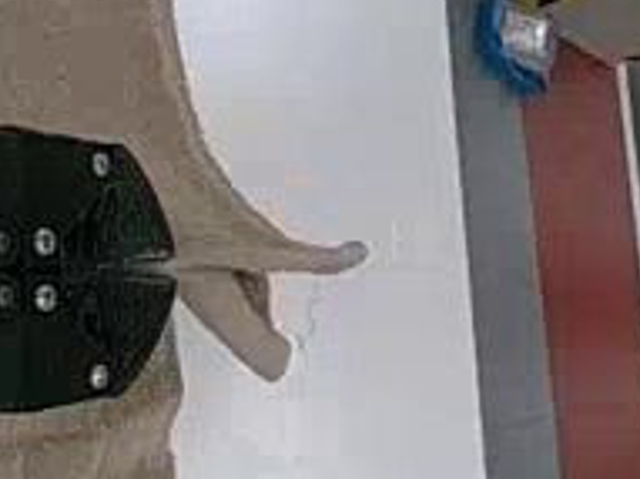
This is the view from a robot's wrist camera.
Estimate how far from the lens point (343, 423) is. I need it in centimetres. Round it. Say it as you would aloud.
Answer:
forty-three centimetres
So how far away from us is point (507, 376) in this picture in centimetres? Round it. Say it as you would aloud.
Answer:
two hundred sixteen centimetres
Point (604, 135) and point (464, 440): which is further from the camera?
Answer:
point (604, 135)
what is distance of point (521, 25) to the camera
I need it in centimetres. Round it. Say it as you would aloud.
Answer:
two hundred thirteen centimetres
